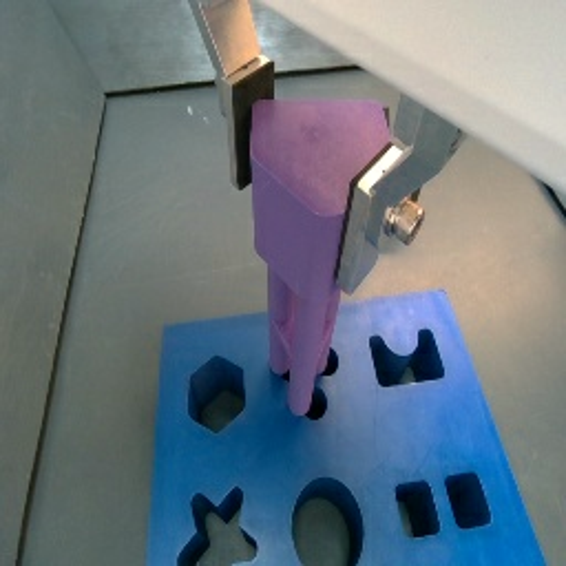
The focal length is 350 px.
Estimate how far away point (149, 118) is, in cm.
46.8
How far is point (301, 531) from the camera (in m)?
0.24
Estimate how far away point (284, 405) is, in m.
0.24
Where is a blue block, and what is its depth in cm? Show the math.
Position in the image: (427, 449)
Endpoints: (158, 428), (494, 428)
Apparent size = 494 − 158 = 336 px
Actual size ≈ 22.7 cm
Distance = focal length × actual size ÷ apparent size = 350 × 22.7 ÷ 336 = 23.6 cm
